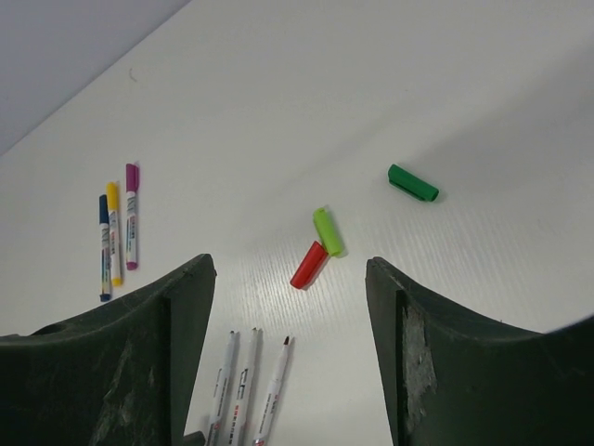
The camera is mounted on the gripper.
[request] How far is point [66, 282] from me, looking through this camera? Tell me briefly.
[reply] About 0.476 m.
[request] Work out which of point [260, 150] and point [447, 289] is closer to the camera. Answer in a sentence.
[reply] Point [447, 289] is closer to the camera.
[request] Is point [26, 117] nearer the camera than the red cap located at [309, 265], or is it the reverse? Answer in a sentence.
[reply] That would be the red cap located at [309, 265].
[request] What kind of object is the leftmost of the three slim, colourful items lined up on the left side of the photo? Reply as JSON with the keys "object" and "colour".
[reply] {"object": "marker", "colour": "blue"}
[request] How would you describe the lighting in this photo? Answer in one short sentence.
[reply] The lighting is rather dim, with soft shadows across the pale surface.
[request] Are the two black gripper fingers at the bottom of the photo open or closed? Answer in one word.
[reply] Open
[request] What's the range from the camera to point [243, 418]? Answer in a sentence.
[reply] I'd estimate 0.296 m.
